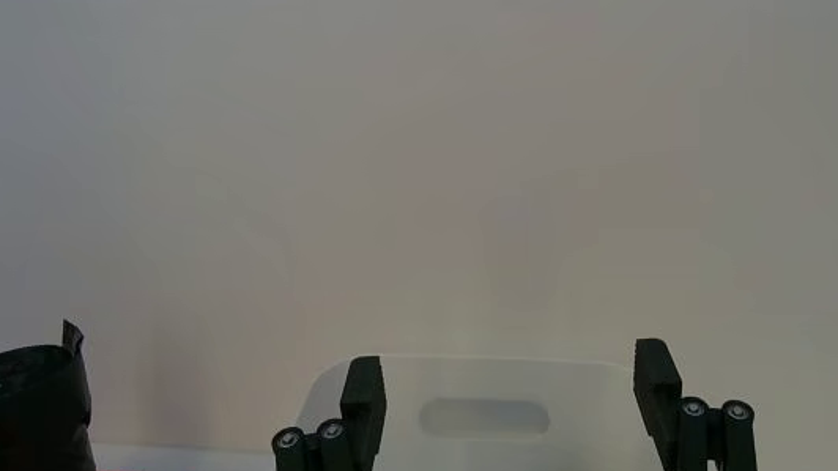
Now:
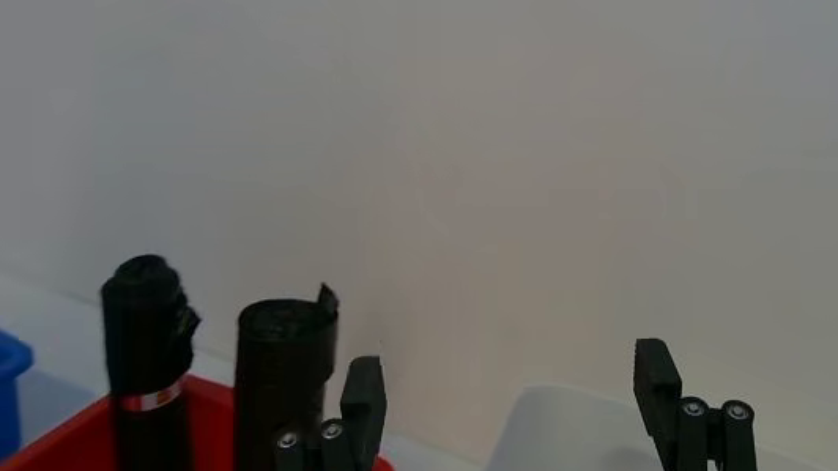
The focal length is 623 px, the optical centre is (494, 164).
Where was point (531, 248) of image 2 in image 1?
[303, 229]
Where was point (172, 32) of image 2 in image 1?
out of view
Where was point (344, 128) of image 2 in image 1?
[67, 147]
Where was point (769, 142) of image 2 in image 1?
[498, 77]
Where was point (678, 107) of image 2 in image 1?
[407, 60]
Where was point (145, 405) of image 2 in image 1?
out of view
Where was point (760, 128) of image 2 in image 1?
[486, 65]
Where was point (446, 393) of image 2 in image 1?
[258, 396]
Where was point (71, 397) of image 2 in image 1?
out of view
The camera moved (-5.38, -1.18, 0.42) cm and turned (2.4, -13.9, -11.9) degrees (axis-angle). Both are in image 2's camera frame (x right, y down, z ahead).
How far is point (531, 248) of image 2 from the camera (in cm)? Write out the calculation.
Match in image 1: (303, 229)
Lens distortion: small
Corrected for the turn = (303, 229) rotated by (-2.4, 13.9, 11.9) degrees = (447, 228)
Disparity in x = 447 - 531 = -84 px
Pixels from centre = 447 - 494 = -47 px
Depth = (focal length * move right - pixels from centre * move ahead) / disparity = (623 * (-5.38) - (-47) * 0.42) / (-84) = (-3351.74 - (-19.74)) / (-84) = -3332 / (-84) = 39.7 cm
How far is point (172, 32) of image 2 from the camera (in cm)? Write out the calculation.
Match in image 1: out of view, so can't triangulate
Estimated depth ~ 44.1 cm
